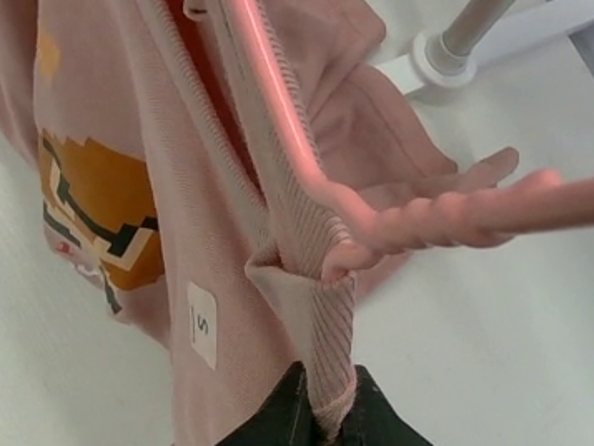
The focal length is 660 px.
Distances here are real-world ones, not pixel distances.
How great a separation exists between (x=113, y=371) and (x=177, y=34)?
0.301 metres

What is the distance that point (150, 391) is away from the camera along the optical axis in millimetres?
417

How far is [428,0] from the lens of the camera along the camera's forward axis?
0.561 meters

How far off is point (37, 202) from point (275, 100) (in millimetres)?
344

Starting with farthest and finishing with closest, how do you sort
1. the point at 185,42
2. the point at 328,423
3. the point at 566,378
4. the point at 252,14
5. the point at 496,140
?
1. the point at 496,140
2. the point at 566,378
3. the point at 185,42
4. the point at 252,14
5. the point at 328,423

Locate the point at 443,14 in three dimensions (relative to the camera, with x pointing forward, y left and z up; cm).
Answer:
(56.3, -12.4, 17.4)

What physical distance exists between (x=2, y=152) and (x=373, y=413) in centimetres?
39.3

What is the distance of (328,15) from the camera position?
509 mm

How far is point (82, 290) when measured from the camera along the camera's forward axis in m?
0.423

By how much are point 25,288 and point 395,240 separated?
360 millimetres

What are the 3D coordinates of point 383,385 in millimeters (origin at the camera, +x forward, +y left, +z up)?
(459, -62, -116)

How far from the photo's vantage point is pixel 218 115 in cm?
16.1

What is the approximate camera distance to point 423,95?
0.526 m

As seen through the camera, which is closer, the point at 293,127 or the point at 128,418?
the point at 293,127

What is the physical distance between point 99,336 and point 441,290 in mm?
248

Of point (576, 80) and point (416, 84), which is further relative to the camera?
point (576, 80)

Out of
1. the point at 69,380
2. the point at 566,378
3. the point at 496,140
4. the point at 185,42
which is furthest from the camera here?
the point at 496,140

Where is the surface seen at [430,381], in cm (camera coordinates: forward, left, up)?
(46.8, -9.8, -11.6)

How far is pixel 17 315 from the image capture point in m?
0.409

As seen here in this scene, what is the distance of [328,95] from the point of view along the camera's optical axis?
1.567 feet

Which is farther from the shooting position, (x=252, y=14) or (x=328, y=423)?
(x=252, y=14)

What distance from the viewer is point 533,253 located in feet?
1.715

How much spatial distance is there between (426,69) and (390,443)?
0.450m
